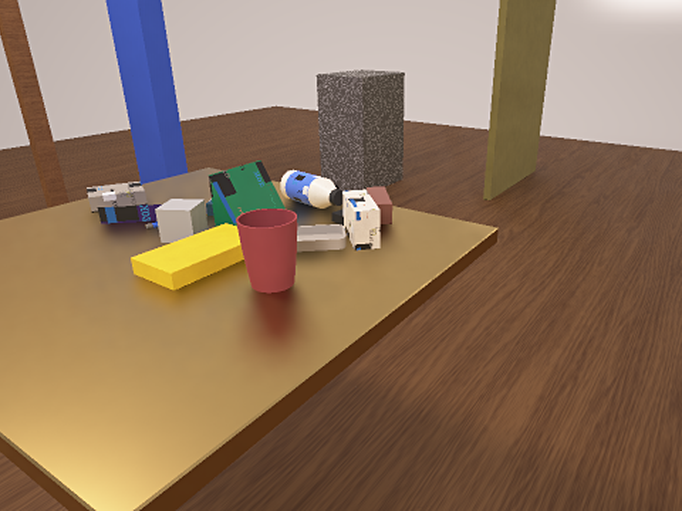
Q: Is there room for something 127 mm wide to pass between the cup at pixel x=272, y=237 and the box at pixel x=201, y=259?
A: No.
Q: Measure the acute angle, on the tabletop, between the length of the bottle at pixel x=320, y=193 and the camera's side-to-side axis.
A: 46°.
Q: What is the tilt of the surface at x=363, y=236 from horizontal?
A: 90°.
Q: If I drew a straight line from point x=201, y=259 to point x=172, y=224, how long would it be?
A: 148 mm.
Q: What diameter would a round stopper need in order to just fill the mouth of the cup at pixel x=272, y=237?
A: 72 mm.
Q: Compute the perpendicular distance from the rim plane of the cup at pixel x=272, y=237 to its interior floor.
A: 92 mm.
